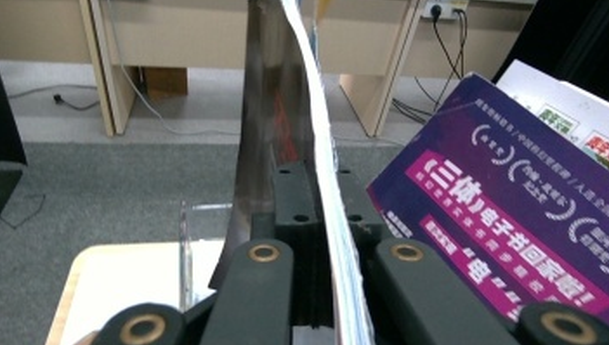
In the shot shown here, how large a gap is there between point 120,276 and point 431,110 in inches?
80.10

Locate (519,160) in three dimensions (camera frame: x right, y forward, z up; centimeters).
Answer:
(12.1, 22.0, 0.7)

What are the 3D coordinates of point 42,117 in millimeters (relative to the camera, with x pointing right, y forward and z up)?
(-1167, 1581, 247)

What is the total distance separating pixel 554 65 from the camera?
133.9cm

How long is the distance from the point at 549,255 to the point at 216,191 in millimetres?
1295

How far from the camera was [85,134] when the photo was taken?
5.045ft

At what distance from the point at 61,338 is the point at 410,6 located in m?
1.498

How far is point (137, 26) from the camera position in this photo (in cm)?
130.3

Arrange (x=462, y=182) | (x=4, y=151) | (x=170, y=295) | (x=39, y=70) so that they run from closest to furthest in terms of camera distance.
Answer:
(x=462, y=182) < (x=170, y=295) < (x=4, y=151) < (x=39, y=70)

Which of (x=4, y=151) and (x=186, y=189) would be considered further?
(x=186, y=189)

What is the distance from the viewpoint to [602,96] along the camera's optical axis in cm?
127.2

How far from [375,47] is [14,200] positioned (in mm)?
1460

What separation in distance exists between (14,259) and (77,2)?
0.852 m

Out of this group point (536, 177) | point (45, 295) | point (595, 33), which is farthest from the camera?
point (595, 33)

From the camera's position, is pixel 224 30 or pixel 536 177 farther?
pixel 224 30

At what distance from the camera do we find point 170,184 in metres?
1.392

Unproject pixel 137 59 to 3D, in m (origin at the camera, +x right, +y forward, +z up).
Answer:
(-0.640, 1.389, 0.433)

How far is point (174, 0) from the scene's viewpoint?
1.264 m

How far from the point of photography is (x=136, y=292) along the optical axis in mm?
359

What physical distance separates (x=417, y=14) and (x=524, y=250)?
1.444 meters

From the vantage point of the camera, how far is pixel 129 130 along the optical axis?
160.0cm

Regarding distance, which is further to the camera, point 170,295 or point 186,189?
point 186,189

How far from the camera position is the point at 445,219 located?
24.4 cm
